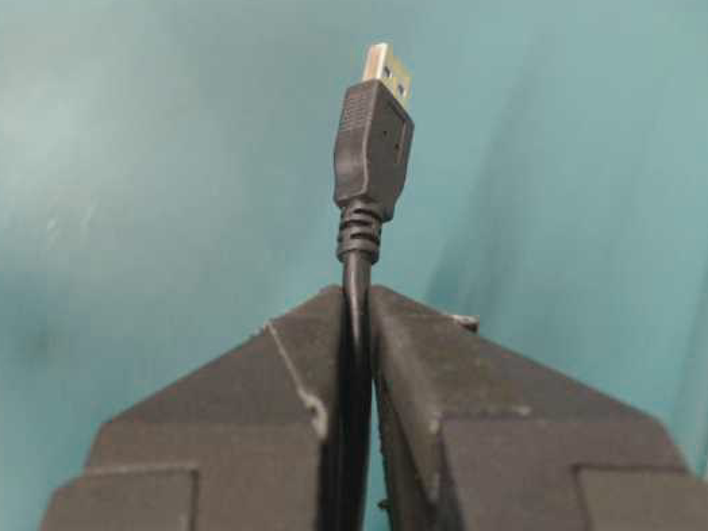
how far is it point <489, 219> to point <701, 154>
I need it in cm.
I'd say 6.7 cm.

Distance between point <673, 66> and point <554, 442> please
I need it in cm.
About 21.6 cm apart.

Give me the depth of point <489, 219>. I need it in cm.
Its depth is about 23.2 cm.

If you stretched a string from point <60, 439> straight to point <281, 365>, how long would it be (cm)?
My estimate is 10.8 cm.

